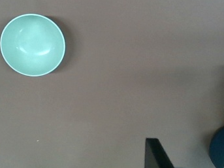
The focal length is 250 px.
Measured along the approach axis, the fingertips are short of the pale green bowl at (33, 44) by 0.430 m.
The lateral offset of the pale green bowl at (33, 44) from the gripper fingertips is 0.117 m left.
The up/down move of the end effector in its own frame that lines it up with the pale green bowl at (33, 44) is 0.027 m up.
